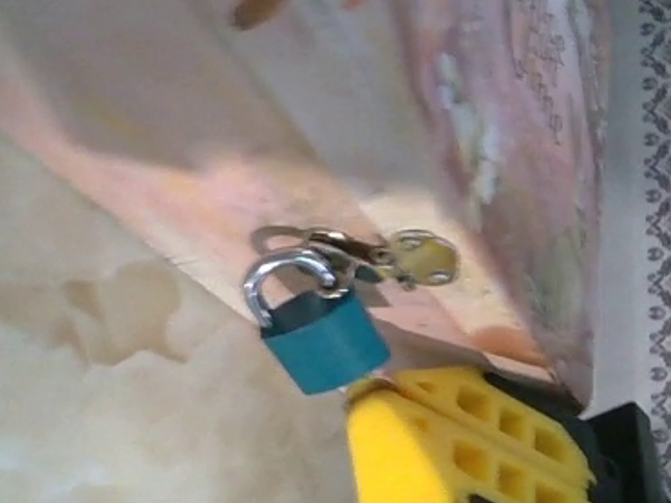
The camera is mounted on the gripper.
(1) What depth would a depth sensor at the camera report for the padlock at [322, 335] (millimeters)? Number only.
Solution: 164
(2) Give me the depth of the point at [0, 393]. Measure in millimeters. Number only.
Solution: 145
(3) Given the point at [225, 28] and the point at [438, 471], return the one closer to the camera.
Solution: point at [225, 28]
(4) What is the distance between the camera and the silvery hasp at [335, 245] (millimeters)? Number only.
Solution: 156
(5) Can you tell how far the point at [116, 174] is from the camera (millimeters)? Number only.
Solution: 155
